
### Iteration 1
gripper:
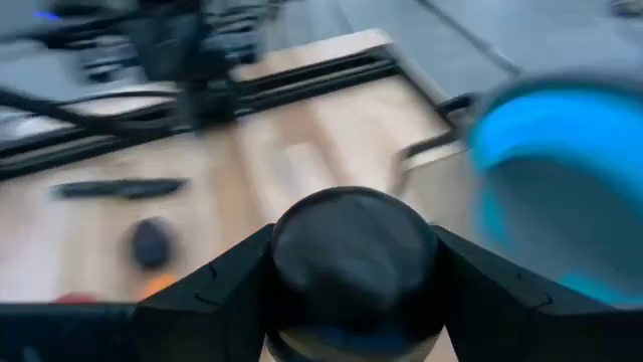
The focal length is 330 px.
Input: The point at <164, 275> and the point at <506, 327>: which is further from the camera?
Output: It's the point at <164, 275>.

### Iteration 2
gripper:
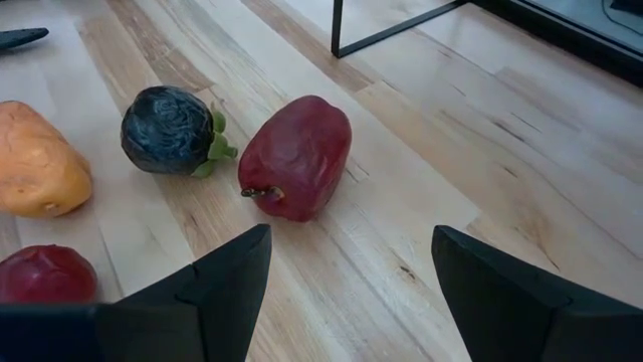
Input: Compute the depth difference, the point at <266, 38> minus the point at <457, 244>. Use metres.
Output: It's 0.257 metres deeper.
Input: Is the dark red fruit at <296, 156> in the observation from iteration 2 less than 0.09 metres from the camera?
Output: Nope.
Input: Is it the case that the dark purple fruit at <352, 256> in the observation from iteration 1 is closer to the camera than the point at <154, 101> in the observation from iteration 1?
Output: Yep.
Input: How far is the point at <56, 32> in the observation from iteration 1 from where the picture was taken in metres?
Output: That's 0.310 metres.
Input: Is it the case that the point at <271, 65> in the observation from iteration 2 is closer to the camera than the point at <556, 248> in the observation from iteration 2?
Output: Nope.
